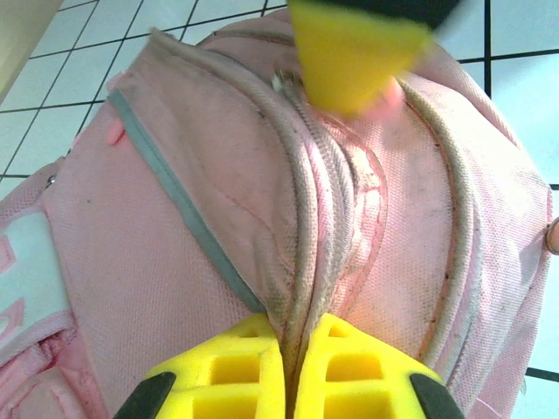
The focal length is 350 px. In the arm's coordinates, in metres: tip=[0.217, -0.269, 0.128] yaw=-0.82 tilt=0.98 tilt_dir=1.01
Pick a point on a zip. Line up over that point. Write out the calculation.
Zip: at (337, 219)
Going straight down, the gripper lands at: (357, 363)
Offset right in the image: about 0.021 m, ignoring height (the point only appears left of the landing spot because of the viewpoint)
Offset up in the image: about 0.025 m
Image right, in the arm's axes = (cos(yaw), sin(yaw)) = (cos(-0.82), sin(-0.82)) = (0.682, -0.731)
Image up, in the arm's axes = (-sin(yaw), cos(yaw)) = (0.731, 0.682)
Move = offset right * image right + offset up * image up = 0.021 * (0.682, -0.731) + 0.025 * (0.731, 0.682) = (0.033, 0.002) m
Target = tip + move = (0.217, -0.269) + (0.033, 0.002) = (0.250, -0.267) m
Distance to move = sqrt(0.033^2 + 0.002^2) = 0.033 m
Lined up already (within 0.02 m)? 0.033 >= 0.02, so no
